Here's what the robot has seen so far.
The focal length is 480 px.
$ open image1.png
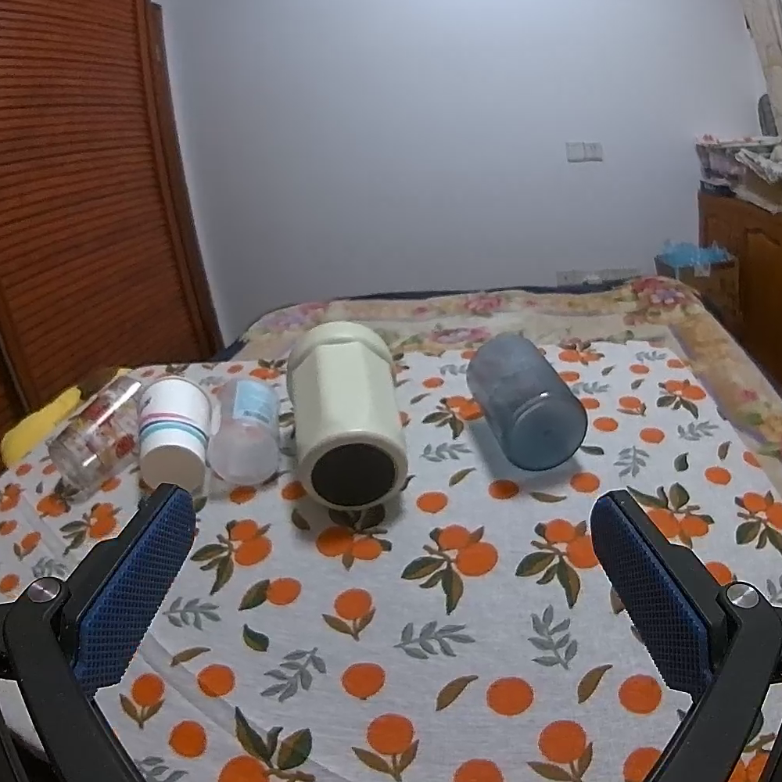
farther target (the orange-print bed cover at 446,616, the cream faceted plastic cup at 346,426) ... the cream faceted plastic cup
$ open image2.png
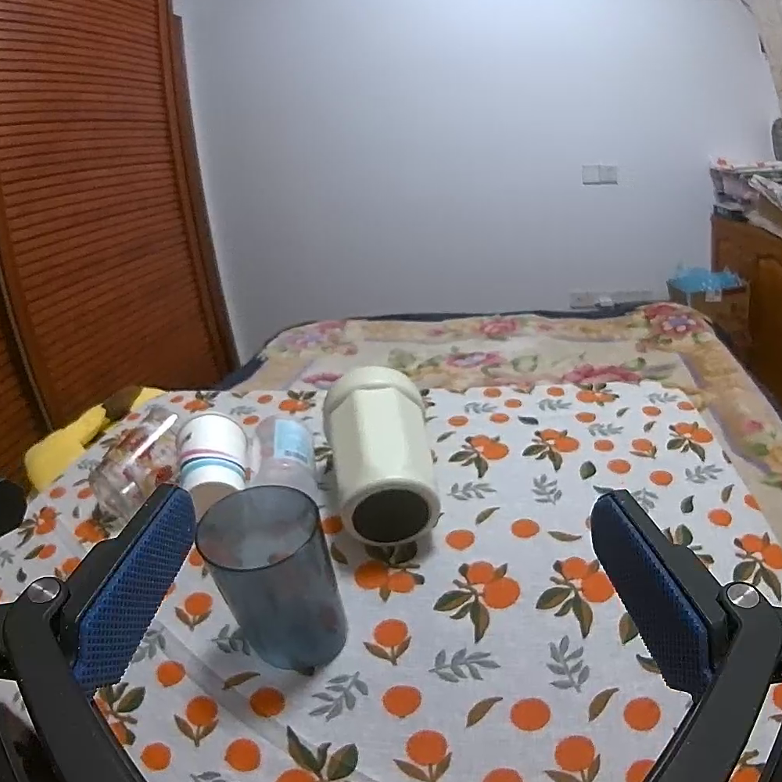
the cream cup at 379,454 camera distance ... 0.325 meters
